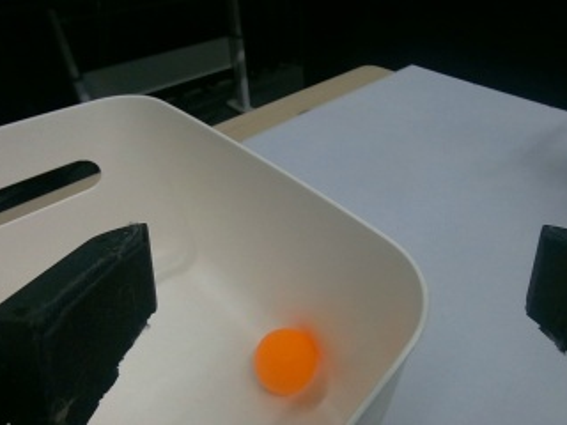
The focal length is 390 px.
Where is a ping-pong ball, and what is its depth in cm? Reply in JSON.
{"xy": [286, 356], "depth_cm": 24.5}
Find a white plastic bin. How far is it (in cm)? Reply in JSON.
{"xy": [271, 261], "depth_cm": 24.8}
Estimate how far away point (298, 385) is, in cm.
23.7
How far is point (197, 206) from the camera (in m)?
0.300
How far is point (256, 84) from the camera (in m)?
2.469
